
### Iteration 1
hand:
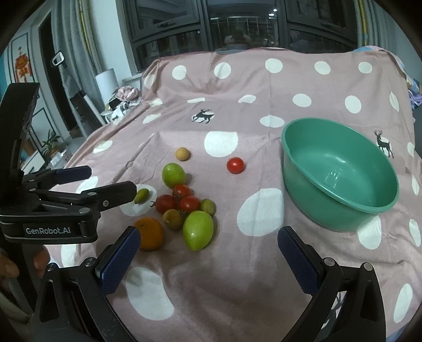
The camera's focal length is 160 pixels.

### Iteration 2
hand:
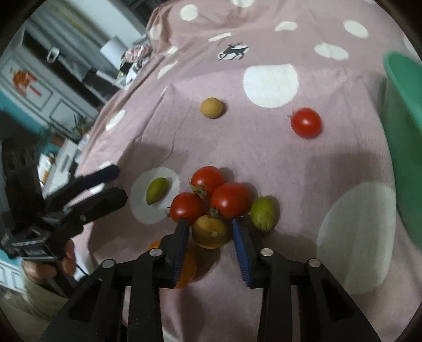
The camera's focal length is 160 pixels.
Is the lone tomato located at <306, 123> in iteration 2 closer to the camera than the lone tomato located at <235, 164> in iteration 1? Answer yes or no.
yes
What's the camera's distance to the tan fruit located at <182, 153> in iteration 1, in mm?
312
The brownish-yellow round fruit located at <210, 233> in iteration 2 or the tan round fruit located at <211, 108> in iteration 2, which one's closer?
brownish-yellow round fruit
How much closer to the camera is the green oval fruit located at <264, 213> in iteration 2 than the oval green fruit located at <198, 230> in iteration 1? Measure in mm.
66
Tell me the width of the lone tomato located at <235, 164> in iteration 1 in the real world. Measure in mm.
30
